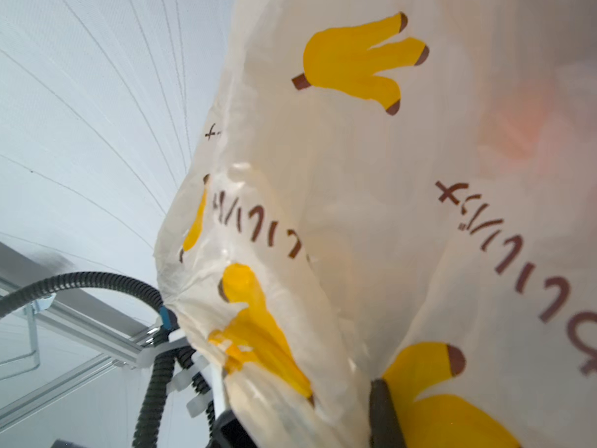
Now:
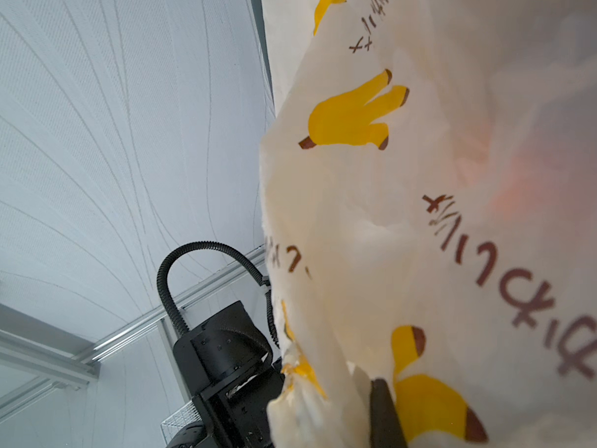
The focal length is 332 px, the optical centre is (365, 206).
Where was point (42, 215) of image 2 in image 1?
[110, 207]
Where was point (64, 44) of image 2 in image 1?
[134, 54]
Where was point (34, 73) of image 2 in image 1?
[109, 80]
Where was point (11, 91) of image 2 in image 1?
[91, 96]
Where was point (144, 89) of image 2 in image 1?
[199, 93]
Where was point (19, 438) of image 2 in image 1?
[86, 408]
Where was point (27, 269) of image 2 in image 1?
[97, 256]
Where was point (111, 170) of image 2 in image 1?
[169, 168]
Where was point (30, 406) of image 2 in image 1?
[94, 380]
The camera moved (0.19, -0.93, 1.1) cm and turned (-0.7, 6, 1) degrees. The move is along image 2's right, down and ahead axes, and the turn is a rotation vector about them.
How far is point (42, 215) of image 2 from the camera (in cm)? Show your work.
Same point in image 1: (110, 207)
Lens distortion: small
Corrected for the turn = (110, 207) rotated by (0.7, -6, -1) degrees = (50, 208)
Shift in x = 50 - 42 = 8 px, too small to triangulate
Depth by eye ≈ 51.0 cm
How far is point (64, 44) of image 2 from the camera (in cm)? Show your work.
Same point in image 1: (134, 54)
Lens distortion: small, but non-square pixels can throw off triangulation
Depth by eye ≈ 40.5 cm
